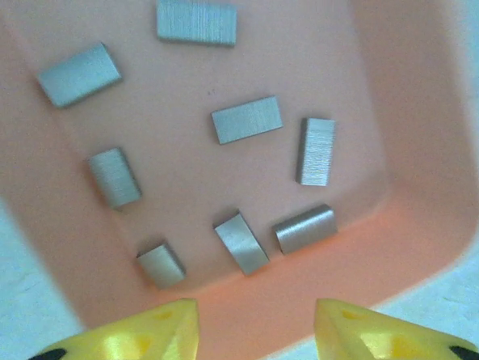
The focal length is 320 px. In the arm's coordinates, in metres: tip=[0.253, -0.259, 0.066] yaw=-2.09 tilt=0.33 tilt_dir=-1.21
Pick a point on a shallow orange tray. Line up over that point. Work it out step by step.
Shallow orange tray: pixel (376, 66)
Where the gripper would land: (234, 258)
Offset right in the picture ≈ 0.056 m
Offset up in the picture ≈ 0.077 m
Picture right, in the arm's axes = (cos(yaw), sin(yaw)) = (cos(-2.09), sin(-2.09)) = (-0.496, -0.868)
Picture up, in the arm's axes = (-sin(yaw), cos(yaw)) = (0.868, -0.496)
Move = offset right * picture right + offset up * picture up = 0.056 * (-0.496, -0.868) + 0.077 * (0.868, -0.496) = (0.039, -0.087) m
Goal = tip + move = (0.253, -0.259) + (0.039, -0.087) = (0.292, -0.346) m
Distance to move = sqrt(0.039^2 + (-0.087)^2) = 0.095 m
Lined up already (within 0.02 m)? 0.095 >= 0.02, so no
